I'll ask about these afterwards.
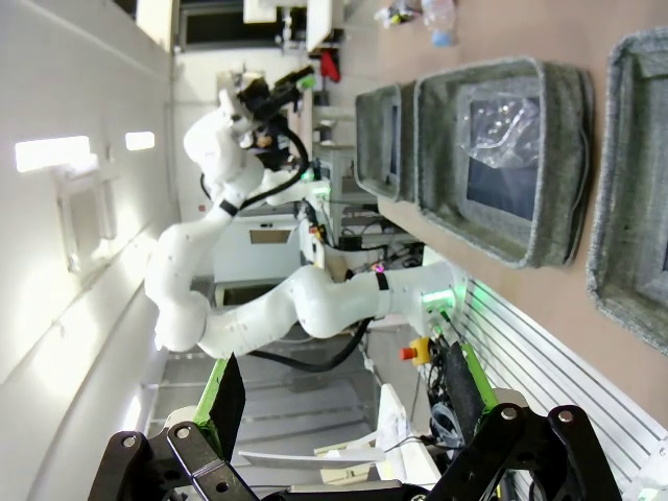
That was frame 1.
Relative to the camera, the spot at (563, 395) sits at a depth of 0.55 metres.
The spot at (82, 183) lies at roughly 2.52 metres from the camera.
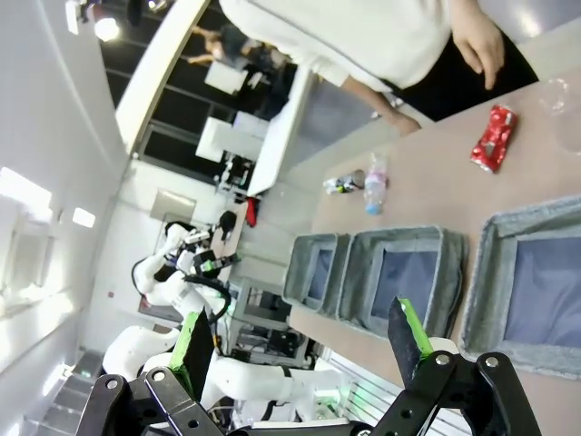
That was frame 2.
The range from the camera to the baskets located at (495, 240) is 0.46 metres.
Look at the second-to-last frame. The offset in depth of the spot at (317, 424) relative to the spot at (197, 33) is -1.15 metres.
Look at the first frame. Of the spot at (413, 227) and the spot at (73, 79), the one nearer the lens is the spot at (413, 227).
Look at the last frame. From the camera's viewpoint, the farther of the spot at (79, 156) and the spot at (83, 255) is the spot at (83, 255).
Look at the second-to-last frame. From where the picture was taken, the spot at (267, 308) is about 0.83 metres away.
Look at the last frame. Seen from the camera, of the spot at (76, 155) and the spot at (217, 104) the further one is the spot at (217, 104).
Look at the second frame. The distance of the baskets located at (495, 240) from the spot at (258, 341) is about 2.39 metres.
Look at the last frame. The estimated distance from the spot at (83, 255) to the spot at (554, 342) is 5.16 metres.
